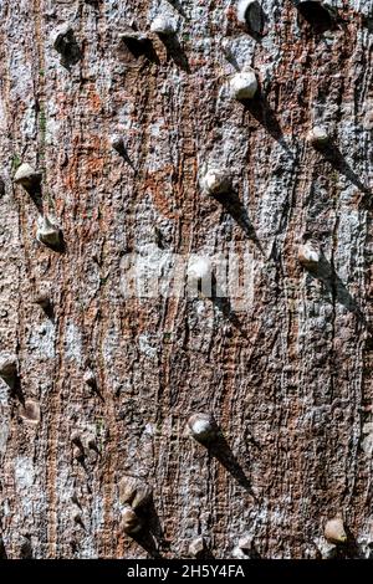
Tell me the distance between the surface at (41, 67) and the sharp spine on bark at (66, 45). Use a full sentence. -> The surface at (41, 67) and the sharp spine on bark at (66, 45) sit about 0.024m from each other.
Tell me the distance between the surface at (331, 108) and the surface at (211, 235). Use a full sentence. -> The surface at (331, 108) and the surface at (211, 235) sit about 0.111m from each other.
What's the depth to the sharp spine on bark at (66, 45)? Use a full sentence. -> Measured from the camera, the sharp spine on bark at (66, 45) is 0.768m away.
What is the depth value of the surface at (331, 108)? Use a full sentence. -> The distance between the lens and the surface at (331, 108) is 0.752m.
Would the surface at (353, 347) be more than 2m from the camera in this shot? -> No.
Give me the range from the camera to the surface at (211, 235). Use a full sentence. -> From where the picture was taken, the surface at (211, 235) is about 0.763m away.
What's the distance to the surface at (41, 67) from the camera position? Use a full sentence. -> Seen from the camera, the surface at (41, 67) lies at a depth of 0.778m.
